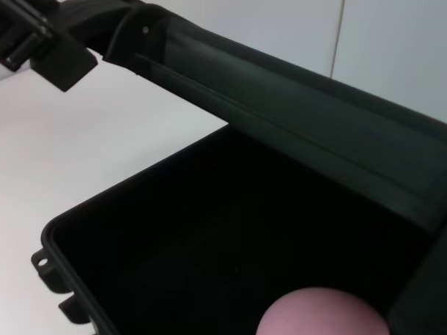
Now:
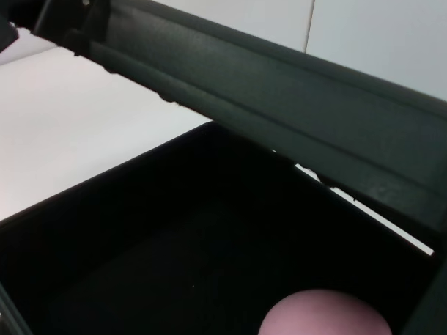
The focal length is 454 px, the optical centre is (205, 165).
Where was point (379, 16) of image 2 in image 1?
[406, 4]
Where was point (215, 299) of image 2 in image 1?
[252, 279]
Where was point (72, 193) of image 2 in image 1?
[122, 185]
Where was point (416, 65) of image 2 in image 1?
[443, 52]
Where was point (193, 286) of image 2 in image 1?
[232, 267]
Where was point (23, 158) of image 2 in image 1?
[70, 152]
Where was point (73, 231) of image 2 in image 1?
[123, 219]
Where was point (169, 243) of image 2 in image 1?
[208, 228]
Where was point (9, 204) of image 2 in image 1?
[61, 195]
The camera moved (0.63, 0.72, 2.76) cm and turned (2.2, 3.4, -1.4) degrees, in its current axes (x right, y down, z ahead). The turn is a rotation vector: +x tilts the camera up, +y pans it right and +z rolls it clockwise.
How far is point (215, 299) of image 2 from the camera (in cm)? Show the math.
Match in image 1: (252, 279)
Lens distortion: small
With the camera's turn undone = (252, 279) rotated by (-2.2, -3.4, 1.4) degrees = (222, 298)
Parallax in x = 222 - 215 = 7 px, too small to triangulate
Depth ≈ 34.3 cm
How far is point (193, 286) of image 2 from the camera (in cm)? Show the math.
Match in image 1: (232, 267)
Lens distortion: small
With the camera's turn undone = (232, 267) rotated by (-2.2, -3.4, 1.4) degrees = (202, 286)
Parallax in x = 202 - 193 = 9 px, too small to triangulate
Depth ≈ 34.9 cm
